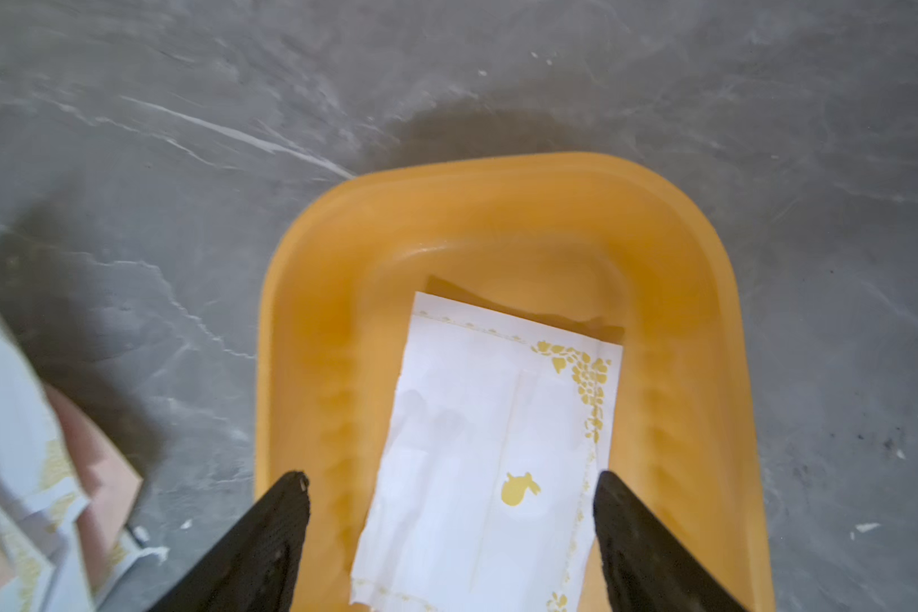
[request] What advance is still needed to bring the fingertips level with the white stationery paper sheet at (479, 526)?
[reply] 1.9 in
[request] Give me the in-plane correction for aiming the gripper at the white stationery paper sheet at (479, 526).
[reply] 0.7 in to the right; 3.5 in down
